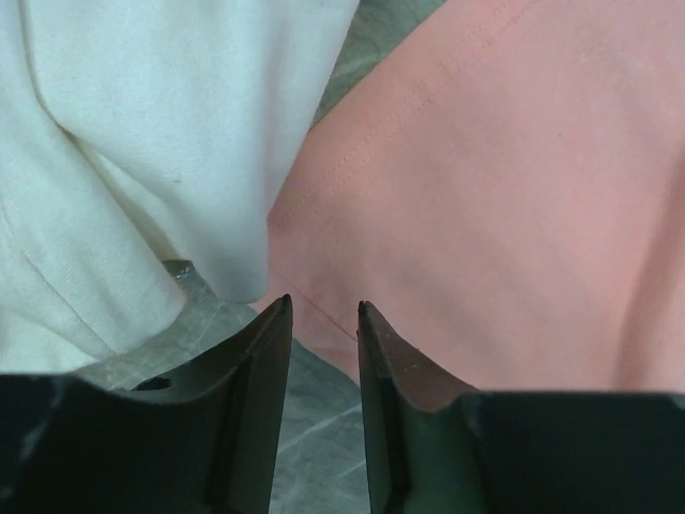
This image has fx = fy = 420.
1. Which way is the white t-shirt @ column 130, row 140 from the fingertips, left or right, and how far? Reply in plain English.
The left/right gap between the gripper fingers and the white t-shirt @ column 130, row 140 measures 36 mm left.
